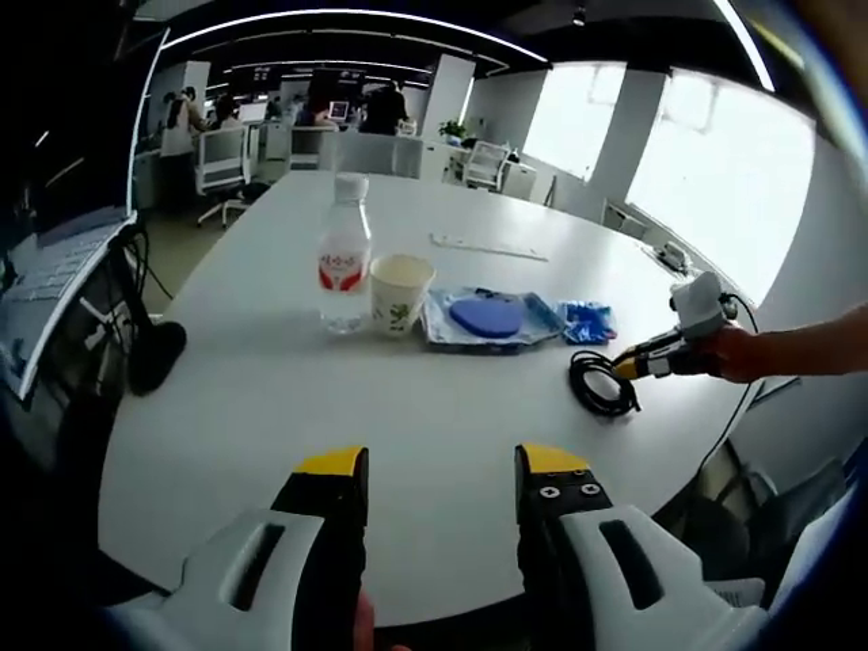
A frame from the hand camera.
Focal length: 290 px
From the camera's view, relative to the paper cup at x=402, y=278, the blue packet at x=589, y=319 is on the right.
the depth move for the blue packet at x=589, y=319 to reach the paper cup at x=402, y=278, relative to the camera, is closer
